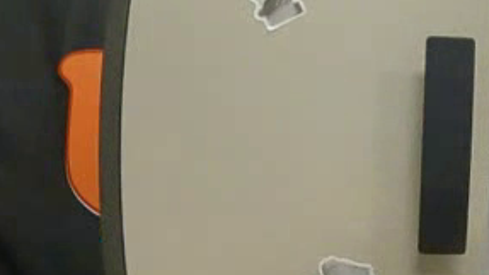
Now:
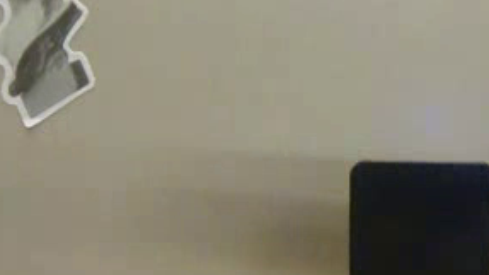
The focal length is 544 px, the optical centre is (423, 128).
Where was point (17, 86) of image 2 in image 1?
[264, 14]
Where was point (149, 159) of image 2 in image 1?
[332, 47]
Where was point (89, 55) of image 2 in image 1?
[304, 3]
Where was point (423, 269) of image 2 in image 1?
[448, 77]
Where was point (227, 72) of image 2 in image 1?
[368, 13]
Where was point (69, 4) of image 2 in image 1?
out of view
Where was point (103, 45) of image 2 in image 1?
out of view
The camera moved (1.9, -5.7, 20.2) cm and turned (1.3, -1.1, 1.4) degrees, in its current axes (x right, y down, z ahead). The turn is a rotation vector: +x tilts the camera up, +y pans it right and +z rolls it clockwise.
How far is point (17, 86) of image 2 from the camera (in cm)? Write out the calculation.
Same point in image 1: (264, 14)
Lens distortion: too large to triangulate
Estimated depth ~ 12.1 cm
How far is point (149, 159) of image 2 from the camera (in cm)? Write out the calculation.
Same point in image 1: (332, 47)
Lens distortion: too large to triangulate
Estimated depth ~ 12.7 cm
